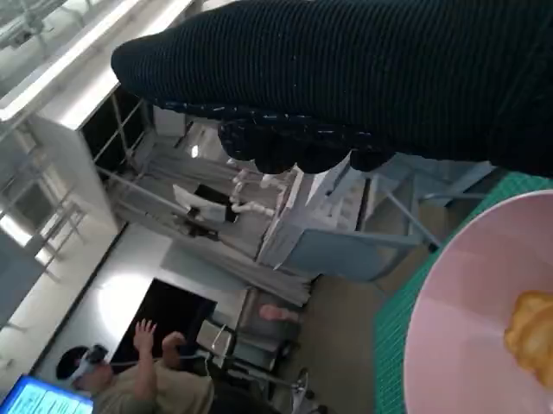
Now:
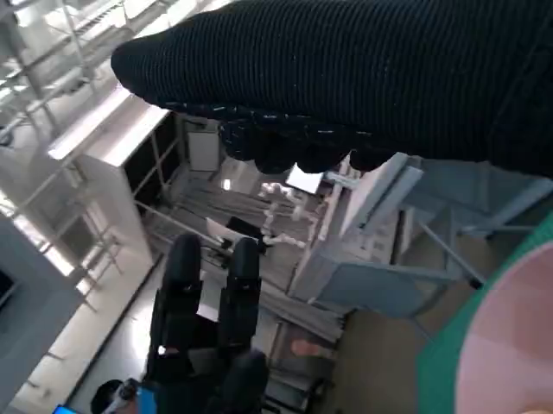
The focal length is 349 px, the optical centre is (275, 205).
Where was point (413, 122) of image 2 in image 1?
on the gripper
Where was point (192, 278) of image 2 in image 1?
moved
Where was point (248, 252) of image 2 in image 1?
moved
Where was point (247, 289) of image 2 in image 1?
moved
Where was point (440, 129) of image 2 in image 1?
on the gripper
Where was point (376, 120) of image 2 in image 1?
on the gripper
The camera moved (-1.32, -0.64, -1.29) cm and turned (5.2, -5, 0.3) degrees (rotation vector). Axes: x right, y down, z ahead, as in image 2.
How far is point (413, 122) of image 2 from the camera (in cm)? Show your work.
In image 1: it moves with the camera, so can't triangulate
Depth ~ 7.3 cm
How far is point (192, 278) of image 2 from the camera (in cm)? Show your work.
In image 1: it moved, so can't triangulate
Depth ~ 22.5 cm
